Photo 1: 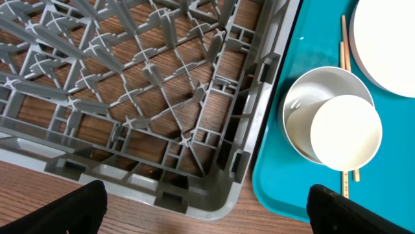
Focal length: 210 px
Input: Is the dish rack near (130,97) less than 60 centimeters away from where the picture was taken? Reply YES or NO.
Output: YES
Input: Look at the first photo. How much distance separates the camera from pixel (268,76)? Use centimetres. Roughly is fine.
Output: 20
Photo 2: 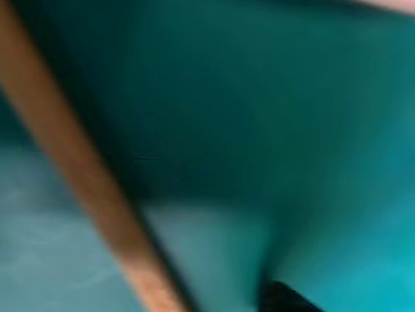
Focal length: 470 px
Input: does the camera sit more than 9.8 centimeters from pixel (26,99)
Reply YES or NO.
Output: NO
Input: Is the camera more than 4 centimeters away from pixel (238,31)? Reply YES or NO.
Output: YES
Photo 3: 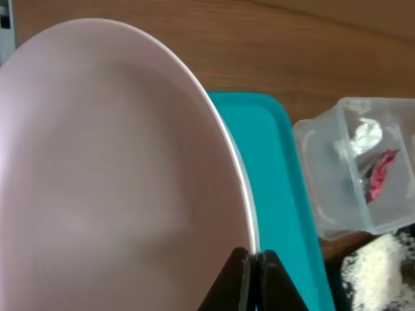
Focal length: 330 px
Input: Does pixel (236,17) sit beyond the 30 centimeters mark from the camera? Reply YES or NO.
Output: YES
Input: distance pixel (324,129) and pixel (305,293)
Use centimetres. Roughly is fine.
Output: 23
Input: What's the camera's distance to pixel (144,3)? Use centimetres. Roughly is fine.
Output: 44
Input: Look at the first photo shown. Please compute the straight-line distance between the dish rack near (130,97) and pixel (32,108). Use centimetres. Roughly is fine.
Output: 13
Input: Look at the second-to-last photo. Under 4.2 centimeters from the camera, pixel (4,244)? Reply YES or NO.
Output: NO
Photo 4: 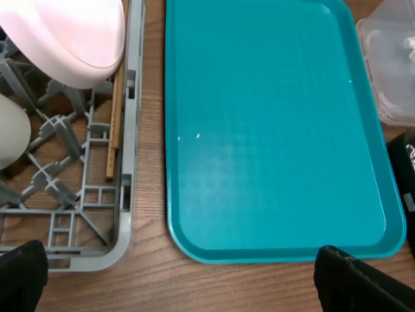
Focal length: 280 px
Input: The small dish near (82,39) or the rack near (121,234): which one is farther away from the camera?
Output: small dish
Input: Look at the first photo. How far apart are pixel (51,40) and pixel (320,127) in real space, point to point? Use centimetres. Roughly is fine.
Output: 28
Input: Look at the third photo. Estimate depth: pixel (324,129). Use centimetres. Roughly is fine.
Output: 44
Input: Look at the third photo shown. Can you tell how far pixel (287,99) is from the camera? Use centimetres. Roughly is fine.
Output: 52
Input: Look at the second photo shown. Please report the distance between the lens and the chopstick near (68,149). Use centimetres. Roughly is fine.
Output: 8
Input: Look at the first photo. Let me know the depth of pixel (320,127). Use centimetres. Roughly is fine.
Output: 21
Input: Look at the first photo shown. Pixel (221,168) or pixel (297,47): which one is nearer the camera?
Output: pixel (221,168)
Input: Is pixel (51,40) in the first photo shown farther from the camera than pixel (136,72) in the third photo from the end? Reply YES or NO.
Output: YES
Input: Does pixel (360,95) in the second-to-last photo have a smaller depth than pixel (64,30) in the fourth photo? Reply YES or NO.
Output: NO
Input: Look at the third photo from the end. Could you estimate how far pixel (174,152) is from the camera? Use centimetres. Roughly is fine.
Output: 9
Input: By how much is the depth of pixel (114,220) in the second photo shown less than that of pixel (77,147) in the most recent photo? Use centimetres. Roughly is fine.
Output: 18
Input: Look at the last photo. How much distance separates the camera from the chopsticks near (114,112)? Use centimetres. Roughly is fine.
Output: 31
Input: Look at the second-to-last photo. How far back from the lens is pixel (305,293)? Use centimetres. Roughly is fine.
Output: 44
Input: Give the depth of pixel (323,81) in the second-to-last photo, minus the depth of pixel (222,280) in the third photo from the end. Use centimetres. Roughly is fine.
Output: 47
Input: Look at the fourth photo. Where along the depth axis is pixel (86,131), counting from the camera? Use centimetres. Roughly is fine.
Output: 31
